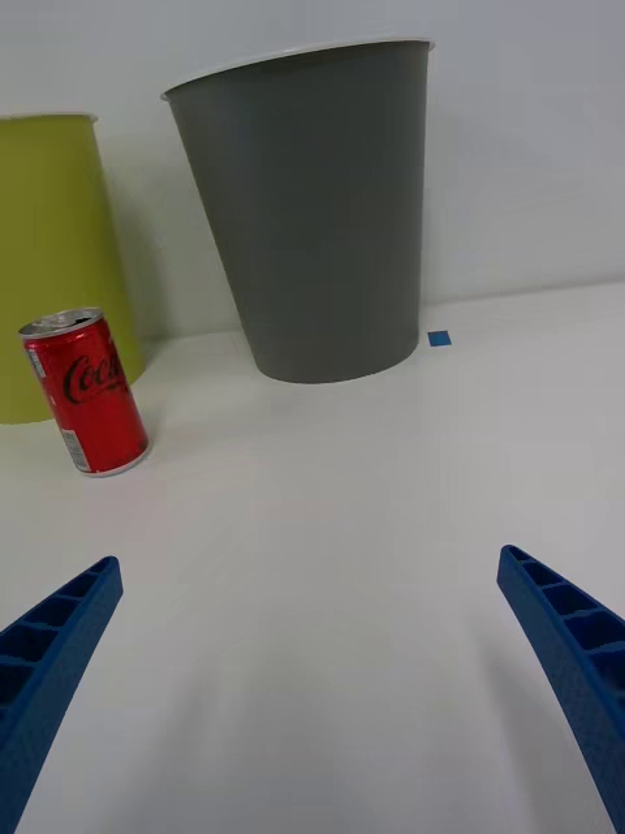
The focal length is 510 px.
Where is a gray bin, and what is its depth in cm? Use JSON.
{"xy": [313, 198], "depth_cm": 35.6}
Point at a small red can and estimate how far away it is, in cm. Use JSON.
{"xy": [78, 366], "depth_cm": 31.3}
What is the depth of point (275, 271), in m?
0.390
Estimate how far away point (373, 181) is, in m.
0.360
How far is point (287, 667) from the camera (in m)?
0.202
